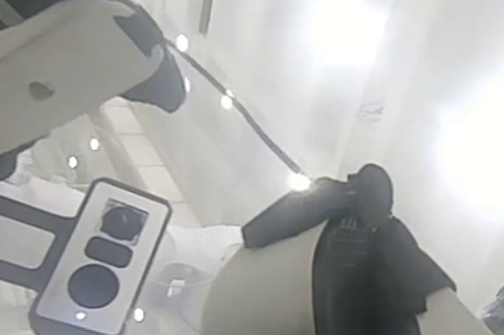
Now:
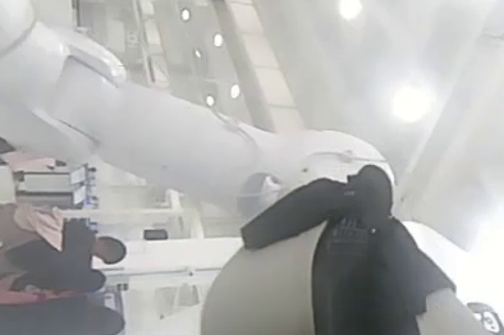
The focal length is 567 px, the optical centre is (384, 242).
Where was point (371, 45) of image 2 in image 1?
[254, 131]
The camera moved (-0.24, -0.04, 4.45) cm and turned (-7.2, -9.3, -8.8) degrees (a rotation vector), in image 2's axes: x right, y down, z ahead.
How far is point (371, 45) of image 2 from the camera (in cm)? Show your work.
In image 1: (254, 131)
Lens distortion: small
Without the rotation = (254, 131) rotated by (7.2, 9.3, 8.8) degrees = (369, 46)
Shift in x = 369 - 371 = -2 px, too small to triangulate
Depth by eye ≈ 490.8 cm
